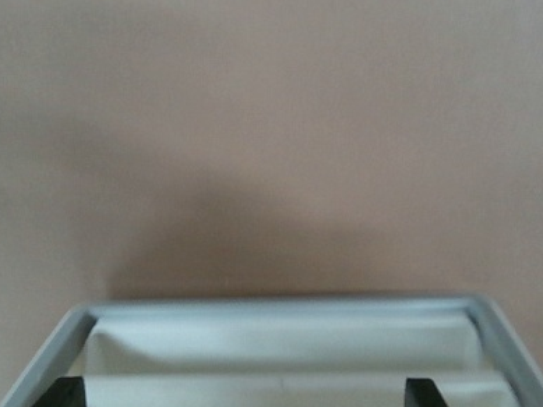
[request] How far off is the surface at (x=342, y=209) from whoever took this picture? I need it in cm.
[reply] 34.9cm
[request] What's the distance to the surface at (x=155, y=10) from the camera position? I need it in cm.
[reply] 31.6cm
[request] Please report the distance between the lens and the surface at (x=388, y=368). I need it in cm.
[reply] 35.5cm
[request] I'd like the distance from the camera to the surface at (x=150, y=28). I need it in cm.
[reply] 32.0cm
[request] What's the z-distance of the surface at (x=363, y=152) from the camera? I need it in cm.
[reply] 33.4cm
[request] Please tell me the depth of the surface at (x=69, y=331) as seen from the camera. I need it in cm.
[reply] 35.0cm
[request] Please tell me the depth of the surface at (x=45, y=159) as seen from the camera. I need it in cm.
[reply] 35.6cm
